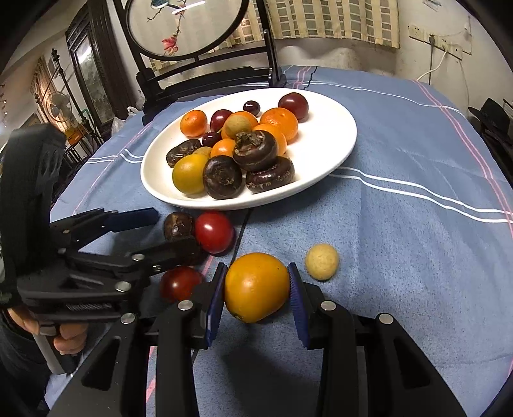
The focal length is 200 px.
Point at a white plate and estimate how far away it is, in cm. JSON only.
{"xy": [324, 141], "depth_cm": 20.1}
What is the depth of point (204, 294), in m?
0.09
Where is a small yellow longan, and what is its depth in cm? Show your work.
Pixel: (321, 261)
Opposite edges: (314, 279), (328, 244)
Span in the image = √((328 − 314)² + (279 − 244)²) = 38 px
Actual span ≈ 2.4 cm
Distance from the camera = focal length × actual span ÷ span in the image = 200 × 2.4 ÷ 38 = 12.6 cm
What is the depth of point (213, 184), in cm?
15.5
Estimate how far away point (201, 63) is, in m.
0.33
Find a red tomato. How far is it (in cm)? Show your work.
Pixel: (212, 227)
Opposite edges: (195, 232), (233, 232)
Span in the image = 233 − 195 = 38 px
Actual span ≈ 2.9 cm
Distance from the camera = focal length × actual span ÷ span in the image = 200 × 2.9 ÷ 38 = 15.3 cm
